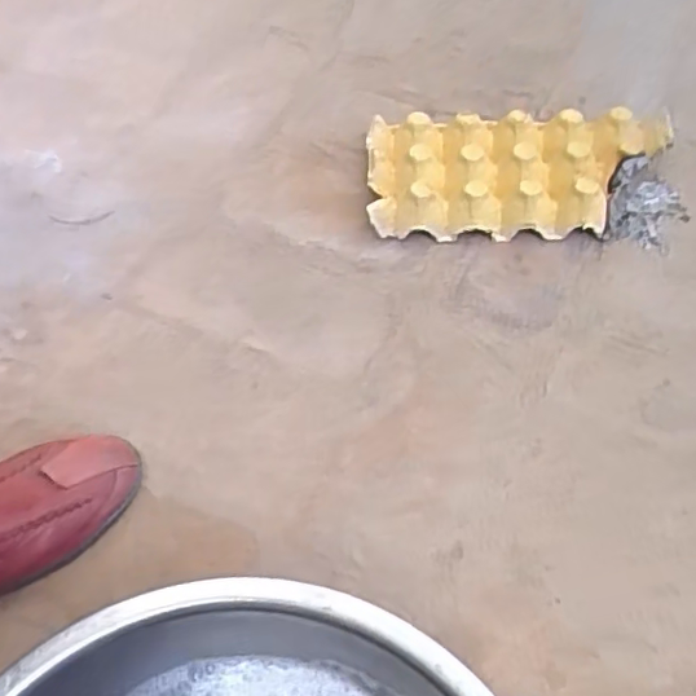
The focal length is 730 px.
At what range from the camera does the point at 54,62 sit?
87.5 cm

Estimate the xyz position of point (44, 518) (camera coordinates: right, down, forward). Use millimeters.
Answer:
(-205, 115, 494)

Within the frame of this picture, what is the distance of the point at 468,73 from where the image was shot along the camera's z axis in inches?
31.66

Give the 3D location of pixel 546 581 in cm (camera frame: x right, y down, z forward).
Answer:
(13.9, 16.4, 51.2)

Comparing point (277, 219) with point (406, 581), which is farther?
point (277, 219)

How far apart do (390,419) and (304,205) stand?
0.25 meters

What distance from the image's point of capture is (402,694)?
0.42m

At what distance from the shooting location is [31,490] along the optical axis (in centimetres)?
50.3

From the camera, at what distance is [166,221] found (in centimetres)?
71.6

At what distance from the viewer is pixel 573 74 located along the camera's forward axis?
0.78m

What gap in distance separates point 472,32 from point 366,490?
1.864 ft

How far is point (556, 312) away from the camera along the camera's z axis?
0.63 m

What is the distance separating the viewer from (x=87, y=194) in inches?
29.59

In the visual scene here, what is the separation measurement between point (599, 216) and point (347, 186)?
237 mm

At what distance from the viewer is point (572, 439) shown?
0.57 meters

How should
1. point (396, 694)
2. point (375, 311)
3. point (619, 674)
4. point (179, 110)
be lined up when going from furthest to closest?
point (179, 110) > point (375, 311) > point (619, 674) > point (396, 694)

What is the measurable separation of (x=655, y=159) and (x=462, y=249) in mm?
213

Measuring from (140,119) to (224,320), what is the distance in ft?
1.04

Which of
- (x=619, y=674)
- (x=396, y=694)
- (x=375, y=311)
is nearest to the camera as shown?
(x=396, y=694)

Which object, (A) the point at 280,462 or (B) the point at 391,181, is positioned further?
(B) the point at 391,181

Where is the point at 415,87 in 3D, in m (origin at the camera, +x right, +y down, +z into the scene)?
(0.073, -0.279, 0.782)

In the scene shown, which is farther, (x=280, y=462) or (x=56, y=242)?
(x=56, y=242)

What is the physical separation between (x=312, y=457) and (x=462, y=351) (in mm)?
157
